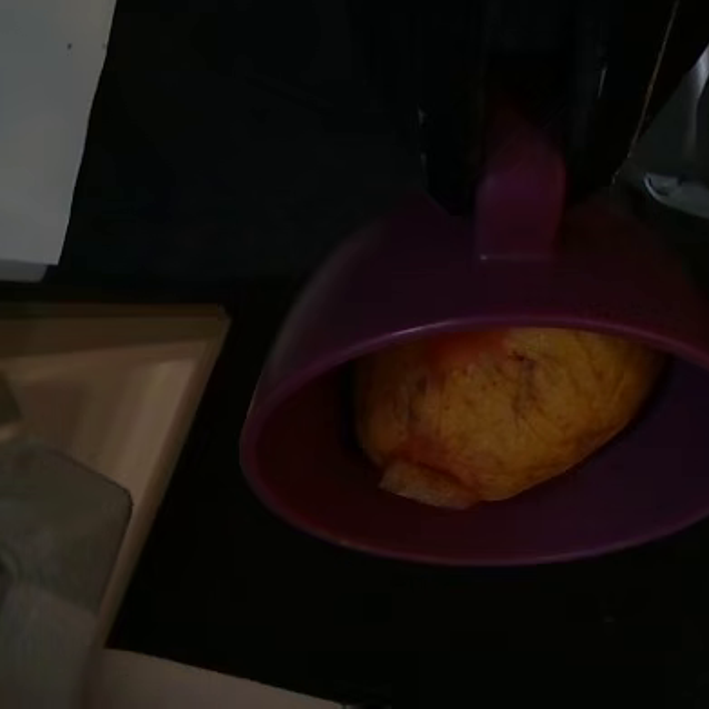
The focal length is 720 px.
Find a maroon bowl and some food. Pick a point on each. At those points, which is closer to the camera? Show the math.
Maroon bowl: at (552, 287), depth ≈ 9.0 cm
Food: at (472, 417), depth ≈ 13.1 cm
Depths: 9.0 < 13.1
Closer: maroon bowl
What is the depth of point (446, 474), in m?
0.139
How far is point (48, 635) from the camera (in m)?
0.303
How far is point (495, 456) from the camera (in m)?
0.134
